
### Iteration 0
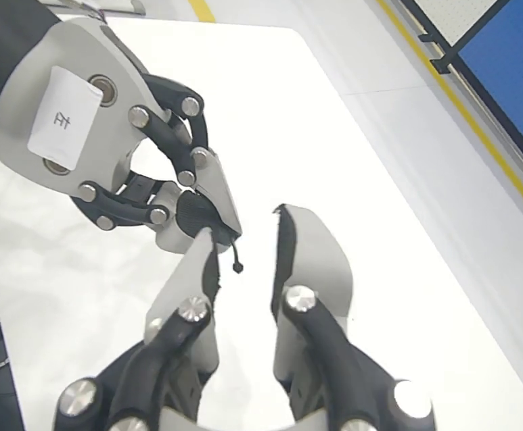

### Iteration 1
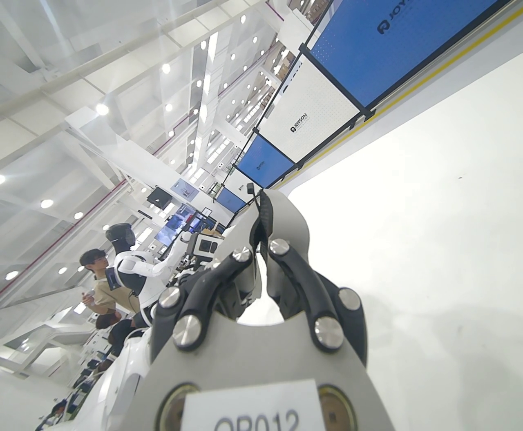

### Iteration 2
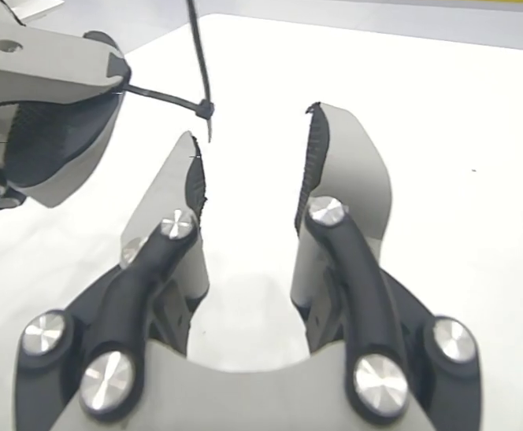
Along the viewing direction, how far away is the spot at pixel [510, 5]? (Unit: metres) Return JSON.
{"estimate_m": 1.63}

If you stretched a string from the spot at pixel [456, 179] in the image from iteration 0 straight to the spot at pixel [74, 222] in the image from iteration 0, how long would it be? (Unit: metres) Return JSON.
{"estimate_m": 1.90}

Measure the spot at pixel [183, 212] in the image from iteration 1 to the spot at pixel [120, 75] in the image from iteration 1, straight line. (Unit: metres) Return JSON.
{"estimate_m": 3.55}

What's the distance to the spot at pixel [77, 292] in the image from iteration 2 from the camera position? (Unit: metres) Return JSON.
{"estimate_m": 0.28}

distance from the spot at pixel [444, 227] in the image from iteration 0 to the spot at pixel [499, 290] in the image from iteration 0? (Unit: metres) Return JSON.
{"estimate_m": 0.39}

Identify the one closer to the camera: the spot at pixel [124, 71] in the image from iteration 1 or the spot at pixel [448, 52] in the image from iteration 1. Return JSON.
{"estimate": "spot at pixel [448, 52] in the image from iteration 1"}

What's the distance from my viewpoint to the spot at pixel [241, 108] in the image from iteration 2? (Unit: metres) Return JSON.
{"estimate_m": 0.40}

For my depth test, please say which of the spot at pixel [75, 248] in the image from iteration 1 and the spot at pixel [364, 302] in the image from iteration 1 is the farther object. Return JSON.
{"estimate": "spot at pixel [75, 248] in the image from iteration 1"}

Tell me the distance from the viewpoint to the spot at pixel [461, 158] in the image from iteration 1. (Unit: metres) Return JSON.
{"estimate_m": 0.24}

